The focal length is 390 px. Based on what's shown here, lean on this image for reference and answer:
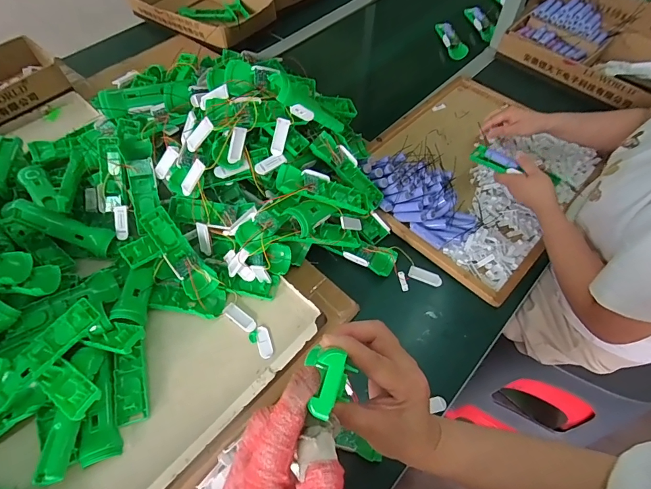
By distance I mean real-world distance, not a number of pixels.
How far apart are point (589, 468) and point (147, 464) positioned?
482 millimetres

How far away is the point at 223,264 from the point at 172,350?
0.145 metres

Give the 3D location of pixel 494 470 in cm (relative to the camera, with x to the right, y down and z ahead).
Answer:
(14.0, 18.7, 31.9)

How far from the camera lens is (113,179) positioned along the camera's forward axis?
0.620 metres

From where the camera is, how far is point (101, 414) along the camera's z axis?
0.496 meters

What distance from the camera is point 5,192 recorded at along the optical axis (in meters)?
0.638

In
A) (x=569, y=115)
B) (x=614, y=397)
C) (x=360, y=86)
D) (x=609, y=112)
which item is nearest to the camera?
(x=614, y=397)

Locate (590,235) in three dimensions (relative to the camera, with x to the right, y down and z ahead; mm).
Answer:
(390, -13, 566)

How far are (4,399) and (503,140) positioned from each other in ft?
2.977

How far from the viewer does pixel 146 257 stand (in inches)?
22.84

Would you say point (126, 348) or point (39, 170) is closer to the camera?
point (126, 348)

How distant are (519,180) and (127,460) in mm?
698

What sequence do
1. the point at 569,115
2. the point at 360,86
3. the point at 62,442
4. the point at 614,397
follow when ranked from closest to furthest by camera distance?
the point at 62,442
the point at 614,397
the point at 569,115
the point at 360,86

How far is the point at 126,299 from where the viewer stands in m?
0.556

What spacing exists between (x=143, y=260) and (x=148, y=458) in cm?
26.7

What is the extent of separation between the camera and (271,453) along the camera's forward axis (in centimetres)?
21.6

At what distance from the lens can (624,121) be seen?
2.355ft

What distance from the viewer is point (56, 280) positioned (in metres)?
0.547

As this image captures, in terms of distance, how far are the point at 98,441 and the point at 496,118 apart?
80.5 centimetres

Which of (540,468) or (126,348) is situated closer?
(540,468)

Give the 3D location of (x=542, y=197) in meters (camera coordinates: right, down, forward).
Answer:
(0.339, -0.074, 0.603)

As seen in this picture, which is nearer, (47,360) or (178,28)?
(47,360)

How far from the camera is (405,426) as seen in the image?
11.67 inches
